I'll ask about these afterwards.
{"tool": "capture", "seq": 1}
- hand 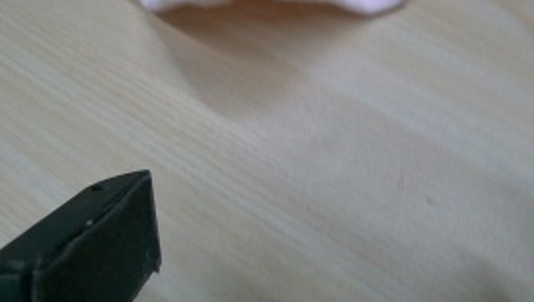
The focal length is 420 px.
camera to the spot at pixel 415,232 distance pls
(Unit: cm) Roughly 11.9 cm.
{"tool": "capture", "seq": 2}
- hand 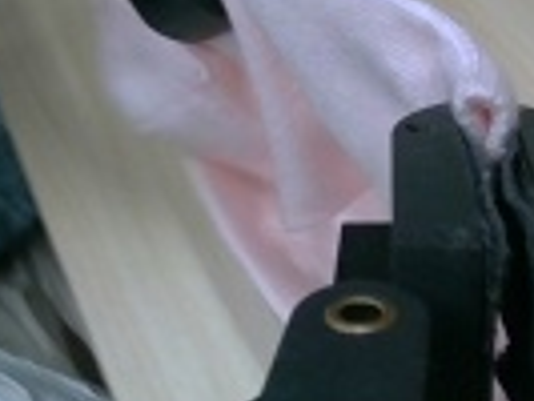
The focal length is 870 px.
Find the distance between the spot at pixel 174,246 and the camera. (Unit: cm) Roughly 24.2 cm.
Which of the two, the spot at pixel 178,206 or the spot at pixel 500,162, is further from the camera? The spot at pixel 178,206.
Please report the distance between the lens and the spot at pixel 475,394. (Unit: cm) Roughly 8.1 cm.
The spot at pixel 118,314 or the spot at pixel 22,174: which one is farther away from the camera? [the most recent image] The spot at pixel 22,174.
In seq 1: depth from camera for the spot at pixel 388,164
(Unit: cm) Roughly 13.0 cm.
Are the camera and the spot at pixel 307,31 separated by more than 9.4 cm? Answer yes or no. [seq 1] Yes.
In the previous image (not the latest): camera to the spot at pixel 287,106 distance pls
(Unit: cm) Roughly 14.4 cm.
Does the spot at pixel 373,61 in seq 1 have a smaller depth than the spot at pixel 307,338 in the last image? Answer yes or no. No.
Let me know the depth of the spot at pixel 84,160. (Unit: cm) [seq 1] Roughly 14.4 cm.
